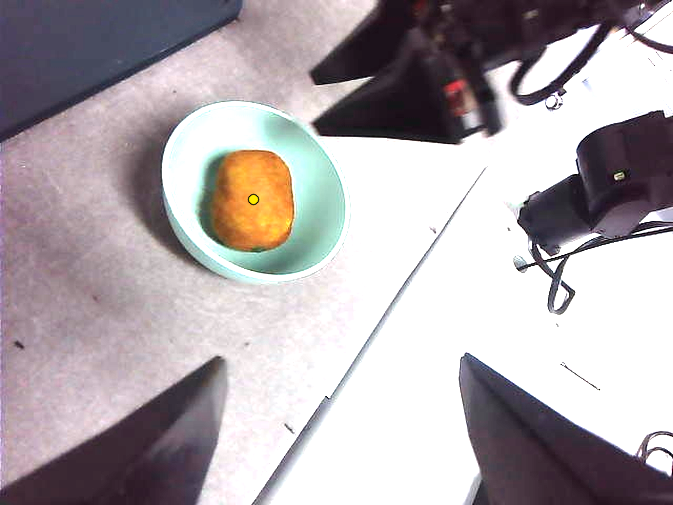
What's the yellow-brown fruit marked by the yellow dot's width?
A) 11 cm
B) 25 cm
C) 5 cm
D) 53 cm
C
